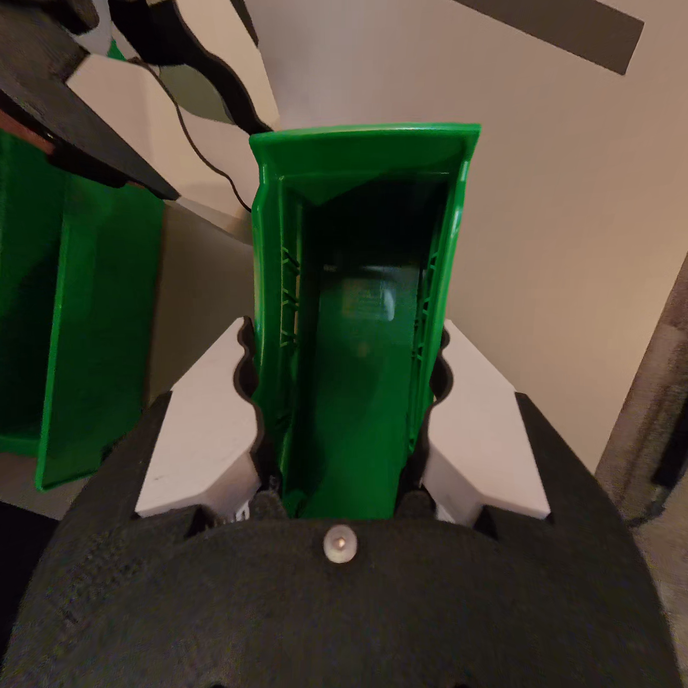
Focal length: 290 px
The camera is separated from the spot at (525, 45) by 25.5 cm.
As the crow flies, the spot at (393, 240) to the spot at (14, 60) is 18.5 cm.
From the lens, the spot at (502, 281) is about 26.7 cm away.
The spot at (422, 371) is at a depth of 13.8 cm.
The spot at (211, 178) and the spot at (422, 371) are 12.8 cm apart.
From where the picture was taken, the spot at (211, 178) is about 12.6 cm away.
